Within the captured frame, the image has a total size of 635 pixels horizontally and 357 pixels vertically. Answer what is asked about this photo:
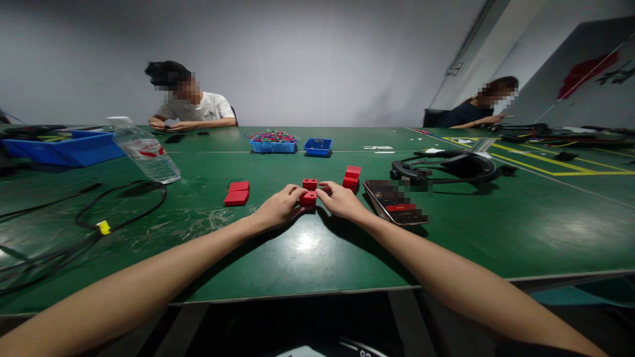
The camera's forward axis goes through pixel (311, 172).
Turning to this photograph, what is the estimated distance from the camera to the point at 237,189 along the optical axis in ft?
1.30

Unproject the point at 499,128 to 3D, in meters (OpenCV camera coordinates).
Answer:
(1.670, -0.526, 1.358)

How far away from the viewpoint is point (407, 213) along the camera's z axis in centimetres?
30.3

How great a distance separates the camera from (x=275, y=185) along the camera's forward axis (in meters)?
0.45

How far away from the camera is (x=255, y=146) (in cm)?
67.5

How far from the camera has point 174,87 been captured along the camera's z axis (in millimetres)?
1124

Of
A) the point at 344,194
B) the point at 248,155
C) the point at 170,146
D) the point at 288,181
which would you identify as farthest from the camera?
the point at 170,146

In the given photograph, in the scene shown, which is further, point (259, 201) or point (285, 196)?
point (259, 201)

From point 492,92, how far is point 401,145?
5.487ft

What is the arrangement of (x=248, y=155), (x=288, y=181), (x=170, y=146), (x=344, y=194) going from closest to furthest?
(x=344, y=194) < (x=288, y=181) < (x=248, y=155) < (x=170, y=146)

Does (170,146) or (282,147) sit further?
(170,146)

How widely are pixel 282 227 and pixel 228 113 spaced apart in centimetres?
135.8

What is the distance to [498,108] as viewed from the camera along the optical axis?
241.2 centimetres

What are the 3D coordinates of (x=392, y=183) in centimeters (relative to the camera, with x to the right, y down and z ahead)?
(23.5, 4.3, 44.9)

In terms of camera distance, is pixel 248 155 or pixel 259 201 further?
pixel 248 155

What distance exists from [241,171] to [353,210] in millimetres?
416

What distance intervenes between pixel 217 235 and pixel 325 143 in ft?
2.04

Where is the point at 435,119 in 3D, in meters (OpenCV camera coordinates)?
(1.411, -0.806, 1.758)

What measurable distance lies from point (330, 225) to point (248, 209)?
0.19 m

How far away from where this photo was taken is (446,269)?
0.18 m

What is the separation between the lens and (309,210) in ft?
1.12

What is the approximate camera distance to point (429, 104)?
2.97m

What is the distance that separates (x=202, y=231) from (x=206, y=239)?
92 millimetres
